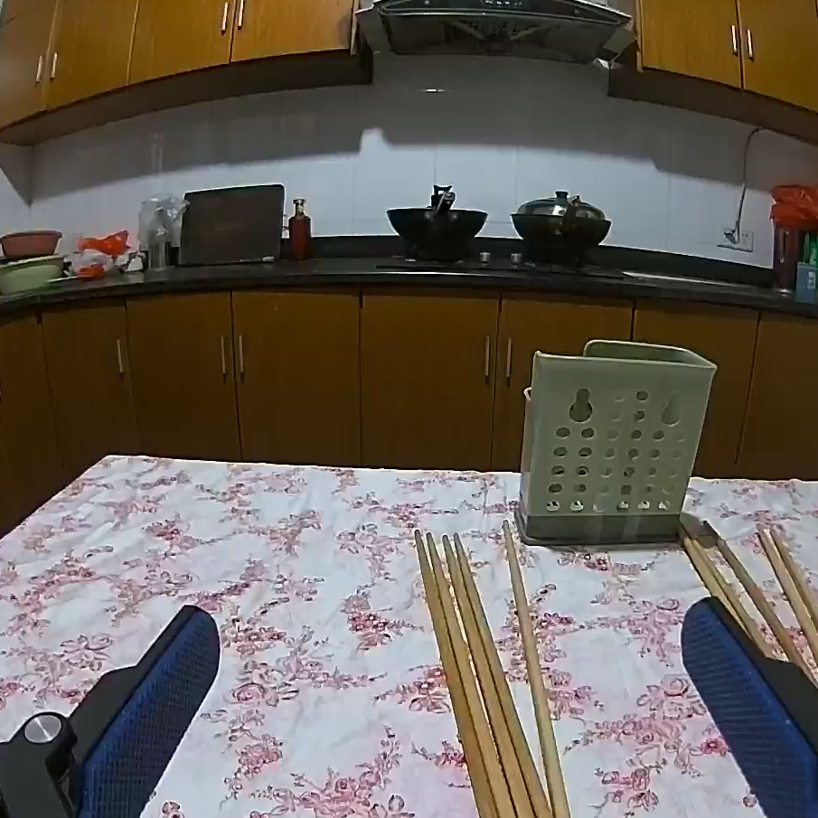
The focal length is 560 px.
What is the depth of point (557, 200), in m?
1.604
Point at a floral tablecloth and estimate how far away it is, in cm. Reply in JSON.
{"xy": [273, 539], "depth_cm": 40.8}
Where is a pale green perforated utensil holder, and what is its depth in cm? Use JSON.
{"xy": [607, 448], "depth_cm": 39.2}
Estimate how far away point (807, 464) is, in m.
1.659
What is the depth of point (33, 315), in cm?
146.8
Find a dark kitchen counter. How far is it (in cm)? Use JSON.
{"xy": [273, 277], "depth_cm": 148.0}
